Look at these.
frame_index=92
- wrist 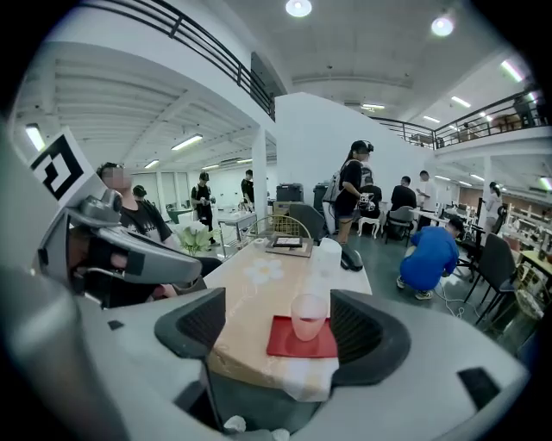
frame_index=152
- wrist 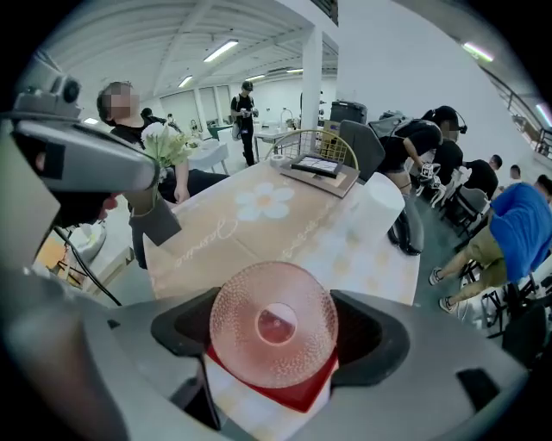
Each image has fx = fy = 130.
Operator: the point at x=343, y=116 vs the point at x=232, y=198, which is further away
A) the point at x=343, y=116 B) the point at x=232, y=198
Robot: A)
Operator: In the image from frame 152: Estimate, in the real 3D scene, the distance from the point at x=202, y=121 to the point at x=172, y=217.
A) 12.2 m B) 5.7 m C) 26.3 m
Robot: B)
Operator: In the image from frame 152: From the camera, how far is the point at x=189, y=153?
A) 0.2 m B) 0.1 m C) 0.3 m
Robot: C)
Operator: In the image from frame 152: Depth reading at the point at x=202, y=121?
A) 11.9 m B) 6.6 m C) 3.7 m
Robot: C)
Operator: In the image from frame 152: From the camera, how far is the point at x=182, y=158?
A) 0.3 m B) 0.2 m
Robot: A)
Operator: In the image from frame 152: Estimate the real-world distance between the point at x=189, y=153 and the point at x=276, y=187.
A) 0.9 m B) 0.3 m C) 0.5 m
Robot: B)
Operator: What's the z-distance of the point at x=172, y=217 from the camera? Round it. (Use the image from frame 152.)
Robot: 0.3 m
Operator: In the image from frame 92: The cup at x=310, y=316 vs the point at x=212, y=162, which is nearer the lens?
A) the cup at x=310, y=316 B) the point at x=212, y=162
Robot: A)
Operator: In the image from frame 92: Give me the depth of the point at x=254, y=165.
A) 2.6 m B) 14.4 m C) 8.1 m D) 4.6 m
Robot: A)
